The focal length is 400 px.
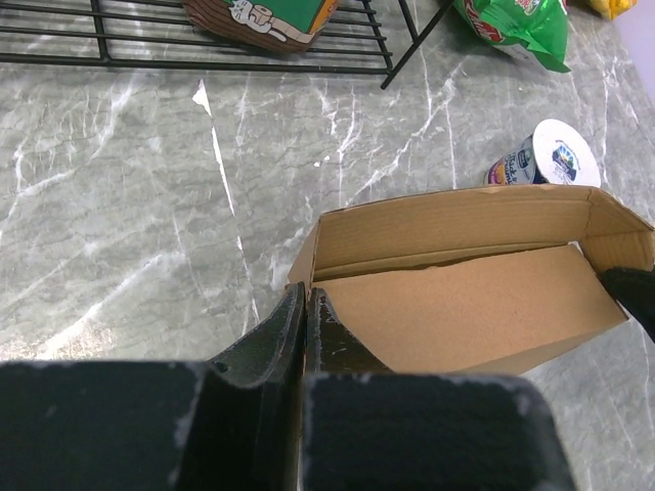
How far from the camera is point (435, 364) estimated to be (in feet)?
0.52

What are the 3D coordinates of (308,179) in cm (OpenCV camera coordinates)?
(-1.3, -4.9, 28.6)

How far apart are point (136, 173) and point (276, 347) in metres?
0.19

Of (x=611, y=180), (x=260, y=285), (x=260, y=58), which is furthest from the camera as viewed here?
(x=611, y=180)

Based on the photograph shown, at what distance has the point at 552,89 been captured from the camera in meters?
0.45

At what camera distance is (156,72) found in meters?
0.26

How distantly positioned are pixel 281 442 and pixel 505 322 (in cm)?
14.6

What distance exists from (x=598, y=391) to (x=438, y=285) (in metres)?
0.27

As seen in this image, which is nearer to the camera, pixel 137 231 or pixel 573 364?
pixel 137 231

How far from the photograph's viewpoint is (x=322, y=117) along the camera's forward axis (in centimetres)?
30.7

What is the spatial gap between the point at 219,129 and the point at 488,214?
181 mm

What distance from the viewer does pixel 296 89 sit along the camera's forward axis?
0.999 feet

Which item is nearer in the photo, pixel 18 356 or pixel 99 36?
pixel 18 356

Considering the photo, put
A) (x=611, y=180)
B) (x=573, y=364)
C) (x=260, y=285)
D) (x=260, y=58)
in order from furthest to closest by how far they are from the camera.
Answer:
(x=611, y=180)
(x=573, y=364)
(x=260, y=58)
(x=260, y=285)

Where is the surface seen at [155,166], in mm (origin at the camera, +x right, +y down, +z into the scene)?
(-105, -50, 245)

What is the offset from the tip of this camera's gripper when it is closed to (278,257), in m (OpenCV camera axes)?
(-0.025, -0.012, 0.111)

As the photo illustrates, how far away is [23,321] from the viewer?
197 millimetres

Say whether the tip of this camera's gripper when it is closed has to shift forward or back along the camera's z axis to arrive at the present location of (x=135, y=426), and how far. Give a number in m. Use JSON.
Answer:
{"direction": "back", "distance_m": 0.118}

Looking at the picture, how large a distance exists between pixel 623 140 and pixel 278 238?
1.523 feet

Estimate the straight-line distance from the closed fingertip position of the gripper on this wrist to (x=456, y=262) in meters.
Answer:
0.08

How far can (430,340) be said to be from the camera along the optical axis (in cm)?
16.3

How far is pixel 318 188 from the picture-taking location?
0.29 metres

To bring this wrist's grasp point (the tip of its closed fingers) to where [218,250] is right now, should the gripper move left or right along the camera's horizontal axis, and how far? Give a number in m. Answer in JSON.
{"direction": "left", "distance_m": 0.060}

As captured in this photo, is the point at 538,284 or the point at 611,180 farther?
the point at 611,180

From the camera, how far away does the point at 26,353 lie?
0.19 meters

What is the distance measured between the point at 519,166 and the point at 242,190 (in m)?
0.21

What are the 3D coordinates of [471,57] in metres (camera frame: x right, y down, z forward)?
(0.148, -0.194, 0.404)
